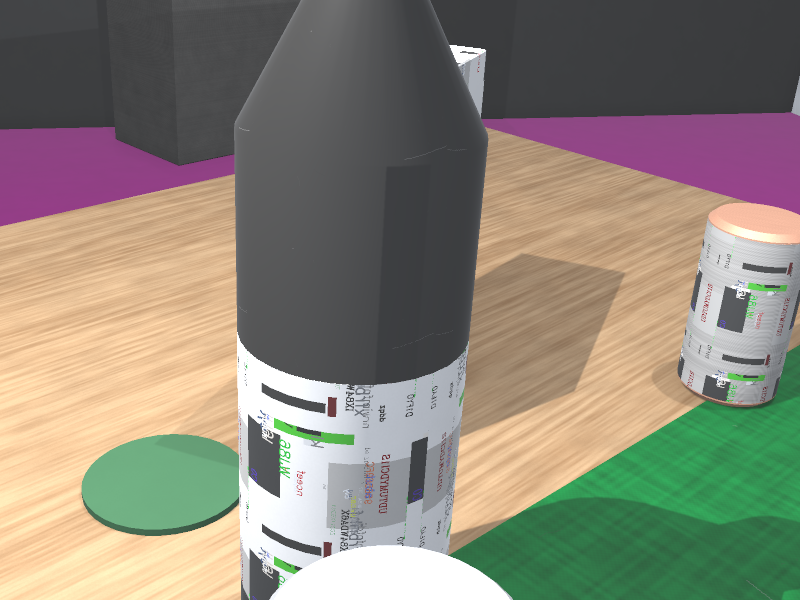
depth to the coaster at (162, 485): 52.5 centimeters
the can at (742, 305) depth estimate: 61.0 centimeters
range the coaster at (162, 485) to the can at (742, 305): 36.6 centimeters
